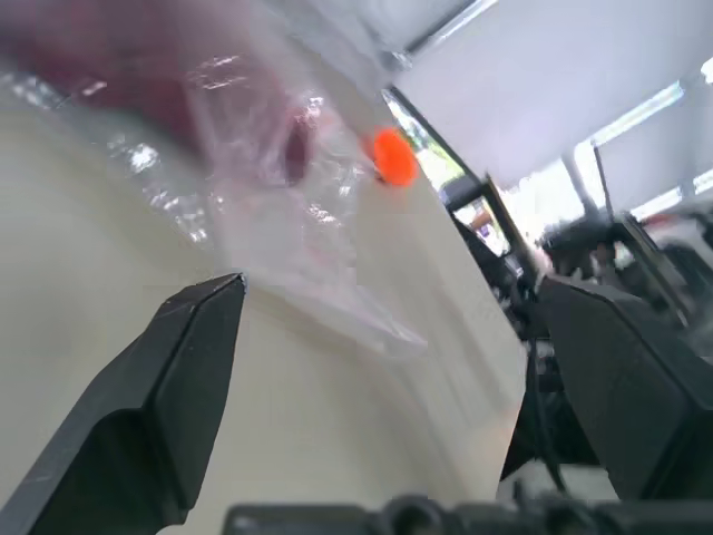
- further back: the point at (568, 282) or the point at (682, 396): The point at (568, 282)
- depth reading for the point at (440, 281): 50 cm
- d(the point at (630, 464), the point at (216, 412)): 7 cm
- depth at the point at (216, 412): 8 cm
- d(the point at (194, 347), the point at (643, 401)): 7 cm
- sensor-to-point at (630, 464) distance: 7 cm
